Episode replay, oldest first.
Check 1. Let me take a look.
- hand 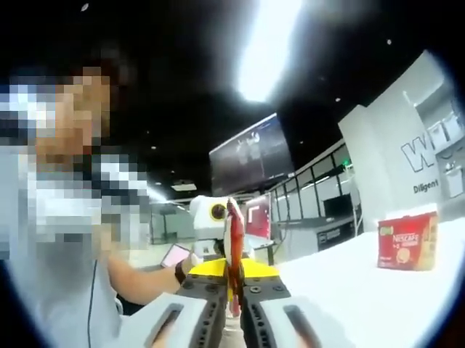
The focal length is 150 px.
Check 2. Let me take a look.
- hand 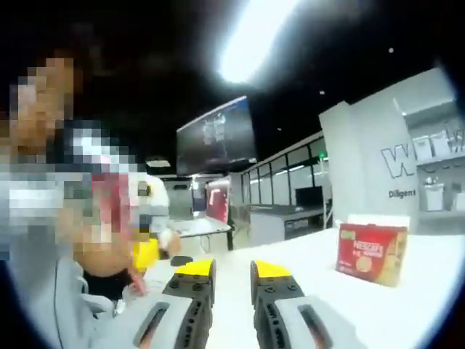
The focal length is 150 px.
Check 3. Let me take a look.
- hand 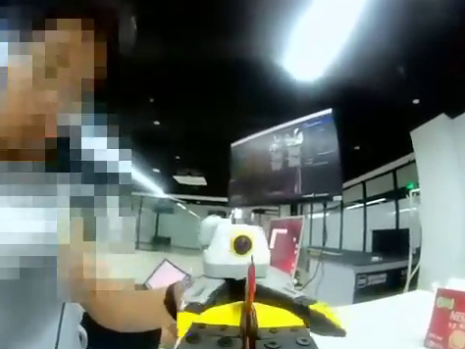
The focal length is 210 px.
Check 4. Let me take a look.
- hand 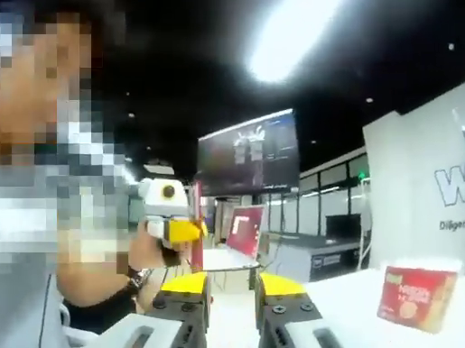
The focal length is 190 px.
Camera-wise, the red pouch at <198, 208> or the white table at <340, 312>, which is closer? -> red pouch
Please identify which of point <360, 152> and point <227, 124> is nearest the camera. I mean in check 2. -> point <227, 124>
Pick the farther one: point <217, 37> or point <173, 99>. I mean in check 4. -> point <173, 99>
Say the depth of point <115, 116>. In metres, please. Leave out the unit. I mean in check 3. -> 2.764
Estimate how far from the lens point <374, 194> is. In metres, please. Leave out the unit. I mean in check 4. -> 2.174
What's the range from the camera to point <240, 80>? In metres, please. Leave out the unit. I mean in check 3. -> 2.123
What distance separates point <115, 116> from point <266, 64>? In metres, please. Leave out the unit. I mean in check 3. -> 2.303
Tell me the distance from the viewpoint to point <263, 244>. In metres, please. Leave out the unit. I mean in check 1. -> 0.686
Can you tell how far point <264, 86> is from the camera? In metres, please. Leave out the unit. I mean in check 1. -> 1.606
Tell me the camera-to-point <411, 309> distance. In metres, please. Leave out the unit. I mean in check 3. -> 0.452
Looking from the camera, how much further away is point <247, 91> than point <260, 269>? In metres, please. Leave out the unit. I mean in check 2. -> 1.954
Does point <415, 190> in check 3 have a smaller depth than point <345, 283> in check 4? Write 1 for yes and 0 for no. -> 0
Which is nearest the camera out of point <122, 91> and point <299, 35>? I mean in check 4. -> point <299, 35>
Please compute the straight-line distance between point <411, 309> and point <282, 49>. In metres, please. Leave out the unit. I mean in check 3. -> 2.087
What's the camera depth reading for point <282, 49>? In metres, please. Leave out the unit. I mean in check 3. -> 1.647
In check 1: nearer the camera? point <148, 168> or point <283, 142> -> point <283, 142>
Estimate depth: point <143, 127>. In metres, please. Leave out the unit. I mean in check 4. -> 3.062
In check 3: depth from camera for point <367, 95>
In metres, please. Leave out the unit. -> 1.915
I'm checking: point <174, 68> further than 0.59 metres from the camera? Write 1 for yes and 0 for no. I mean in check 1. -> 1
